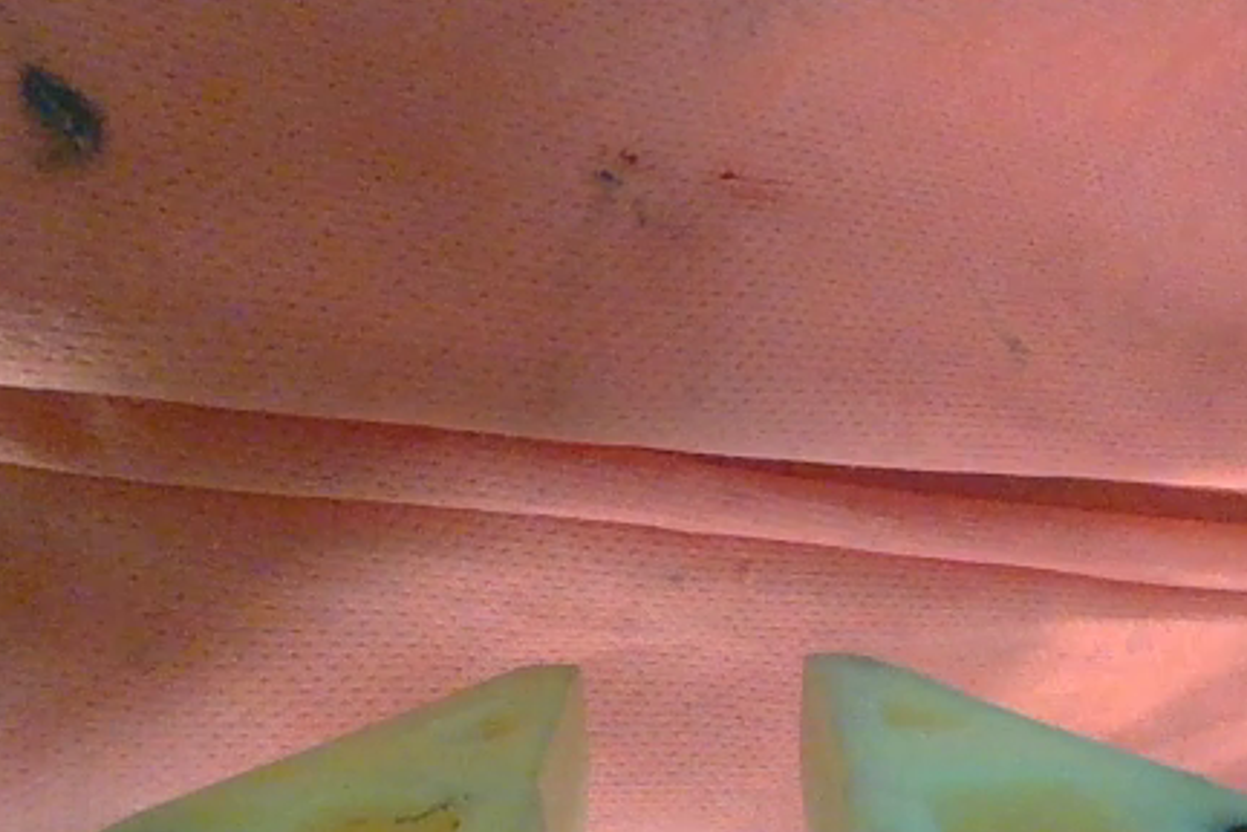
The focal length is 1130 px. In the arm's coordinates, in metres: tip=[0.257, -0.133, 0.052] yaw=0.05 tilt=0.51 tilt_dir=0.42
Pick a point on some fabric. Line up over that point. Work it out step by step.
Fabric: at (890, 131)
Spot straight below the gripper: (533, 532)
Error right in the picture ~ 0.046 m
Error up in the picture ~ 0.042 m
Picture right, in the arm's axes = (cos(yaw), sin(yaw)) = (cos(0.05), sin(0.05)) = (0.999, 0.050)
Picture up, in the arm's axes = (-sin(yaw), cos(yaw)) = (-0.050, 0.999)
Move = error right * picture right + error up * picture up = 0.046 * (0.999, 0.050) + 0.042 * (-0.050, 0.999) = (0.044, 0.044) m
Target = tip + move = (0.257, -0.133) + (0.044, 0.044) = (0.301, -0.089) m
Length of the move = sqrt(0.044**2 + 0.044**2) = 0.062 m
Lined up before the move (within 0.02 m)? 0.062 >= 0.02, so no
